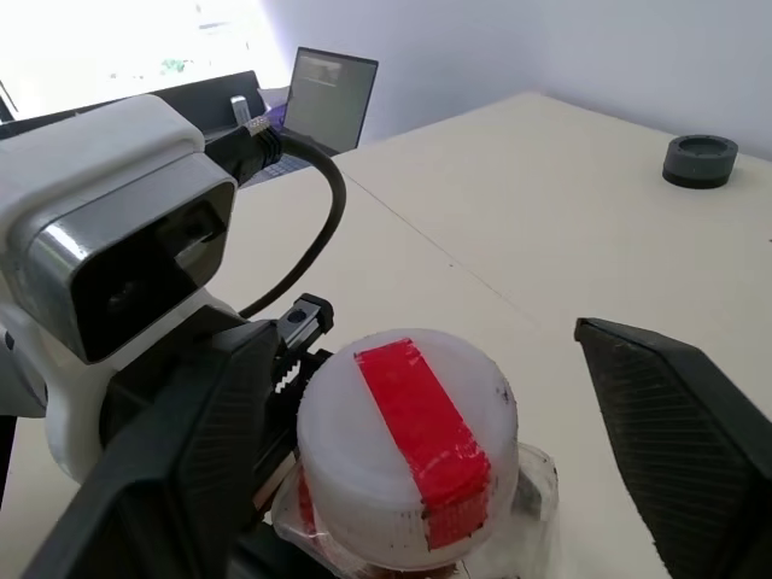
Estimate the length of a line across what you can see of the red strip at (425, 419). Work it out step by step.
Real span ~ 3.3 cm
Edge pixels: (395, 343), (471, 534)
Span in pixels = sqrt((471 - 395)**2 + (534 - 343)**2) = 206 px
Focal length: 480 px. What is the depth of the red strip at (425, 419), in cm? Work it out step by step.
Distance from the camera = focal length * real span / span in pixels = 480 * 3.3 / 206 = 7.7 cm
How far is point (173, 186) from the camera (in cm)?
9.8
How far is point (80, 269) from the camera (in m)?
0.085
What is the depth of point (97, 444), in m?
0.134
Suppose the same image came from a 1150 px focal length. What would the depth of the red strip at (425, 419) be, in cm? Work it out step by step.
Distance from the camera = focal length * real span / span in pixels = 1150 * 3.3 / 206 = 18.4 cm
